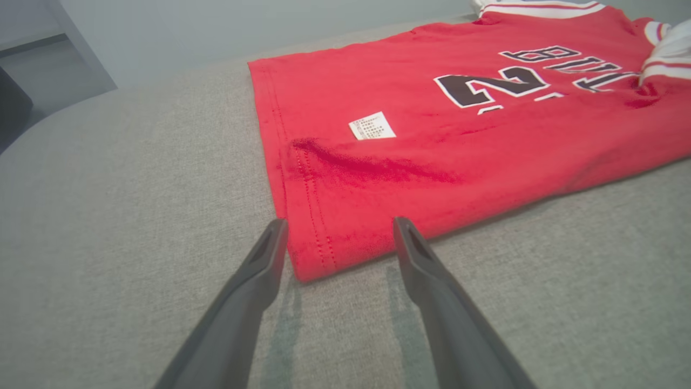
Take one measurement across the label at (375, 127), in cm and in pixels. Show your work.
Real size ≈ 2.5 cm
Opposite edges: (355, 136), (388, 123)
Size in pixels = √((388 - 355)² + (136 - 123)²) = 35 px
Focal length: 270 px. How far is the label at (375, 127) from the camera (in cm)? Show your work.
Distance = focal length × real size / size in pixels = 270 × 2.5 / 35 = 19.3 cm
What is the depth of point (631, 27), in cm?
25.6
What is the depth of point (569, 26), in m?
0.269
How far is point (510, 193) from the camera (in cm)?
13.8
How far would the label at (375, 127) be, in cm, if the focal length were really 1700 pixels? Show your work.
Distance = focal length × real size / size in pixels = 1700 × 2.5 / 35 = 121.4 cm
